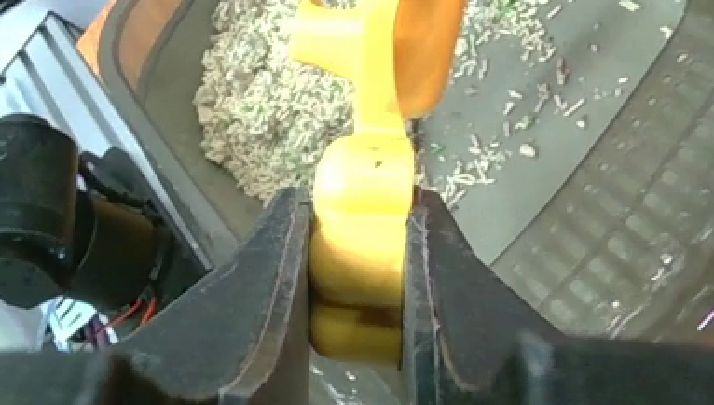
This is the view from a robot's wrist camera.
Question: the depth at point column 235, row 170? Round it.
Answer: 19 inches.

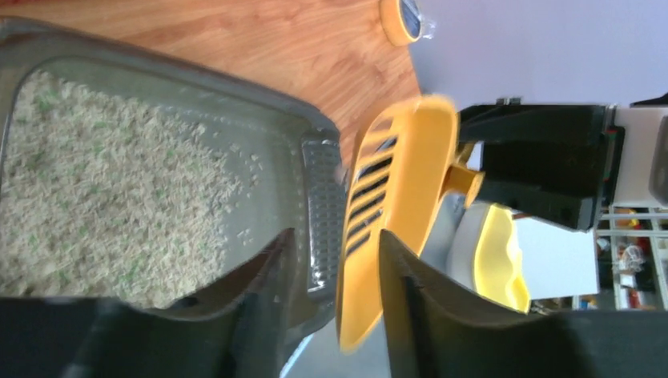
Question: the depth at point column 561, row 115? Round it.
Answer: 8 inches.

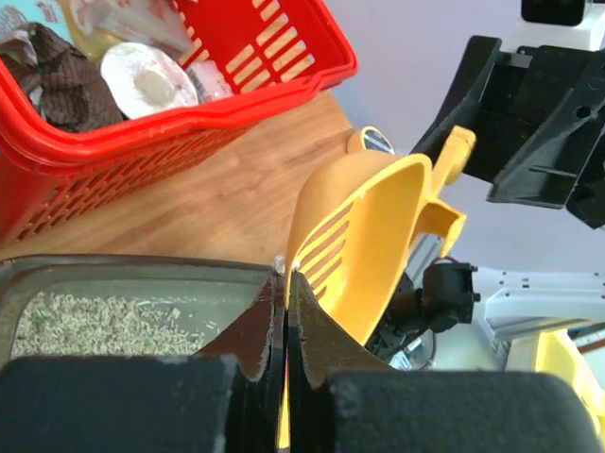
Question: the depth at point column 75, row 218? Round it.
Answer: 15 inches.

